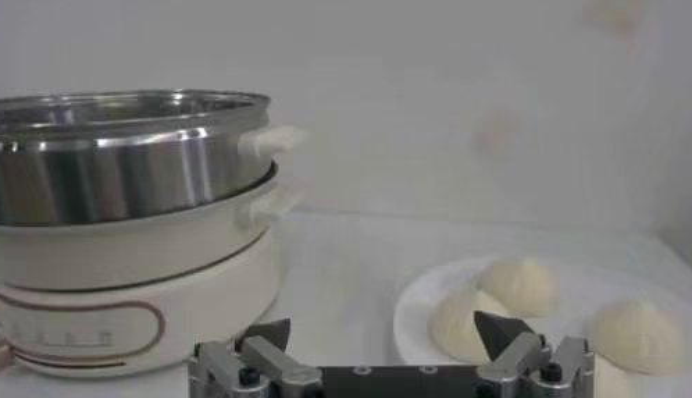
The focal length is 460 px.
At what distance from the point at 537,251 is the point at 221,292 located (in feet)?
1.430

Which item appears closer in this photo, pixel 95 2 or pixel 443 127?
pixel 443 127

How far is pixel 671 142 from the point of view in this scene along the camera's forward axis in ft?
2.112

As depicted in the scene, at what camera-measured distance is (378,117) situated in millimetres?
735

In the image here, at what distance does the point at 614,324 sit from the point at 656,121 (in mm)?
374

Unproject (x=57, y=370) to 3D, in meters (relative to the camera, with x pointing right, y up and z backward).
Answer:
(-0.249, -0.149, -0.396)

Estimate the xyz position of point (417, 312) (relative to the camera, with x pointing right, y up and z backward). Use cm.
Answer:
(7.5, -11.8, -46.8)

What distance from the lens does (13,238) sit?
0.350 metres

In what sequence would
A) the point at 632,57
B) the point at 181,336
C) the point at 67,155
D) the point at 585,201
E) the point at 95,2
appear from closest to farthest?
the point at 67,155 → the point at 181,336 → the point at 632,57 → the point at 585,201 → the point at 95,2

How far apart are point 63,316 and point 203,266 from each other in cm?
11.5

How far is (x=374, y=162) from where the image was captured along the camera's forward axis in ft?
2.484

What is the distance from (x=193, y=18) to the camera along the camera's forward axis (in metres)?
0.769

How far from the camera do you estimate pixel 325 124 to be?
0.761 metres

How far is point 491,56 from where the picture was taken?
2.187 feet

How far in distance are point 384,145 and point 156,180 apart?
1.464 ft

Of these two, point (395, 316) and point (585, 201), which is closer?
point (395, 316)

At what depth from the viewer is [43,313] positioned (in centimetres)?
37.4

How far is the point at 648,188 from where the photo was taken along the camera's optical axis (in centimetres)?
67.3

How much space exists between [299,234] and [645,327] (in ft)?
1.517

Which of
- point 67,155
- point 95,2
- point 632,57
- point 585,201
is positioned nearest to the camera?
point 67,155

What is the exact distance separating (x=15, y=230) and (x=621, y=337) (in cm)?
51.2

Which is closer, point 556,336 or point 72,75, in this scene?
point 556,336

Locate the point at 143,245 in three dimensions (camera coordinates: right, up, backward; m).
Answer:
(-0.160, -0.037, -0.366)
